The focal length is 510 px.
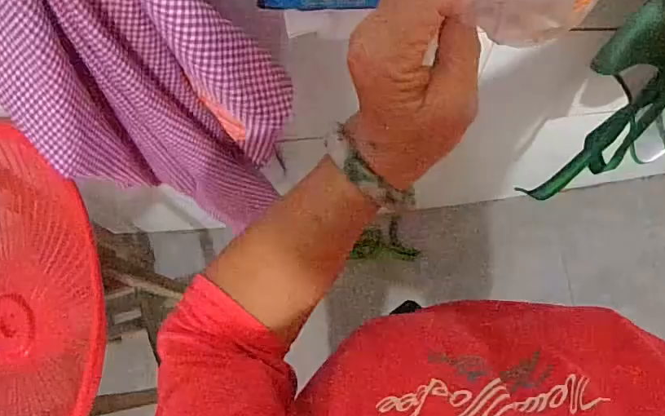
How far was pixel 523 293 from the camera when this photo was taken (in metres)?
1.321

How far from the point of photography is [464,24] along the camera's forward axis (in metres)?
0.235

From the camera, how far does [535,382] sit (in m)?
0.290

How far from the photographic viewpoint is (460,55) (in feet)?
0.780

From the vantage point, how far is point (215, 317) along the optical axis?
1.057ft

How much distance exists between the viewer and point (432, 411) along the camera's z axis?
10.81 inches
